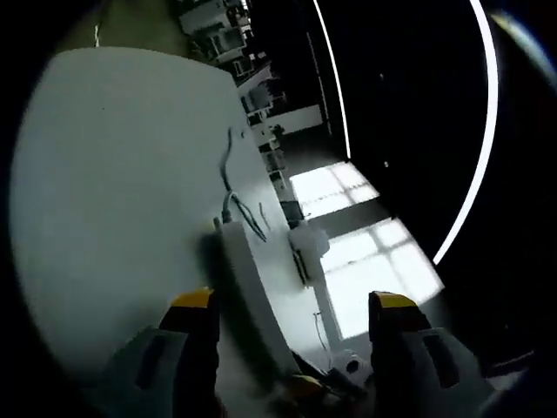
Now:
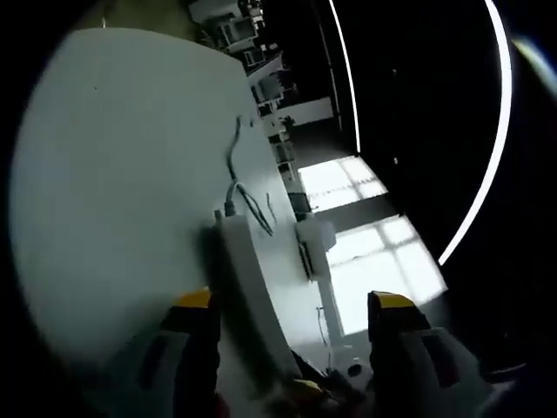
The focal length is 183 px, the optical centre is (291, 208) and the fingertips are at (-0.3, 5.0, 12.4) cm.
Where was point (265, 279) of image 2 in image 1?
[264, 284]
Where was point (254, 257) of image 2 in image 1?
[252, 263]
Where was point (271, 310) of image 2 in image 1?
[270, 314]
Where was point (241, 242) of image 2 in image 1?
[239, 248]
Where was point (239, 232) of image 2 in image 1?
[237, 239]
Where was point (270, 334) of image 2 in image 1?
[270, 337]
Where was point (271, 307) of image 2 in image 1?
[271, 311]
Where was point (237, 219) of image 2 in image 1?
[233, 225]
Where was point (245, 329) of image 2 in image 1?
[246, 331]
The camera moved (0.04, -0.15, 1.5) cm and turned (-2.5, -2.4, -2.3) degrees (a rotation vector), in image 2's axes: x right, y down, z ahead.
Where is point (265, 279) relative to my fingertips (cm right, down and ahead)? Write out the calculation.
Match in image 1: (264, 284)
Lens distortion: small
With the camera's turn undone = (264, 284) rotated by (2.5, 2.4, 2.3) degrees = (269, 273)
Shift in y = 273 − 279 = -6 px, too small to triangulate
Estimated depth ≈ 31.7 cm
Right of the camera ≈ -4.8 cm
Down from the camera ≈ 13.0 cm
From the fingertips = (right, down, depth) − fingertips = (-4.8, 13.0, 31.7) − (-0.3, 5.0, 12.4) = (-4.5, 8.0, 19.3) cm
Between the fingers? no
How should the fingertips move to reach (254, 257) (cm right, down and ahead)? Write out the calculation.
Match in image 1: (252, 263)
Lens distortion: small
With the camera's turn undone = (252, 263) rotated by (2.5, 2.4, 2.3) degrees = (258, 253)
Shift in x = 258 − 254 = 4 px, too small to triangulate
Estimated depth ≈ 15.3 cm
Right of the camera ≈ -3.3 cm
Down from the camera ≈ 4.3 cm
From the fingertips = (right, down, depth) − fingertips = (-3.3, 4.3, 15.3) − (-0.3, 5.0, 12.4) = (-3.0, -0.7, 2.9) cm
Between the fingers? no
